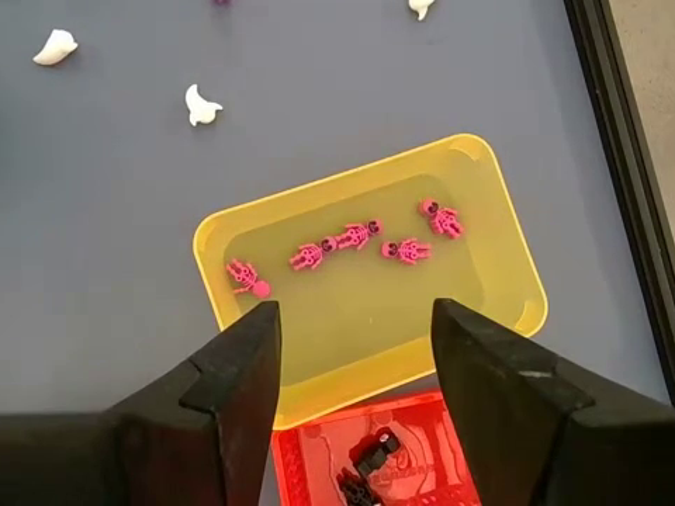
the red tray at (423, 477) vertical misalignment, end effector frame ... Down: 8.0 in.
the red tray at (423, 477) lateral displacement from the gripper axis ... Right: 2.7 in.
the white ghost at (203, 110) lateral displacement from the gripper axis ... Left: 3.4 in.
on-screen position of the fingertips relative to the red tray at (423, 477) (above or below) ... Above.
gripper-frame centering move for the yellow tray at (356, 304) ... Right: 0.8 in and down: 3.6 in.
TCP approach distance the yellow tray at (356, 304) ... 7.6 in.
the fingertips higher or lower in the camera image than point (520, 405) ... Higher.
